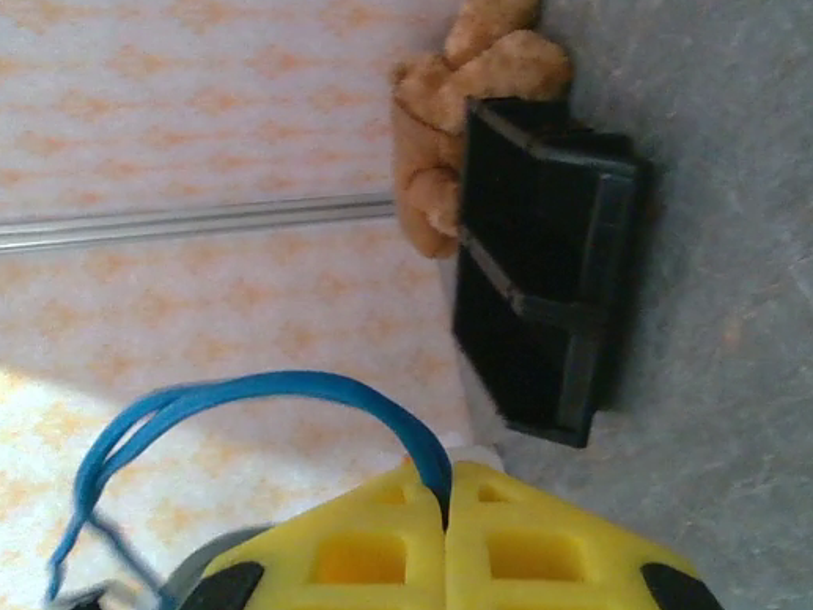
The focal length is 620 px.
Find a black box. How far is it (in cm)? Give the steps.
Position in the image: (548, 269)
Edge pixels: (534, 434), (564, 102)
Apparent size = √((564 - 534)² + (434 - 102)²) = 333 px
Real size ≈ 27.2 cm
Depth = focal length · real size / apparent size = 620 · 27.2 / 333 = 50.6 cm
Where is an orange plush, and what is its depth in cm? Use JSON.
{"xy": [467, 66], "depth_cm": 52.5}
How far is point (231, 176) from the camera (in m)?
0.819
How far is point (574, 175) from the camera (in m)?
0.509
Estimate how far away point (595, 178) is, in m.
0.395
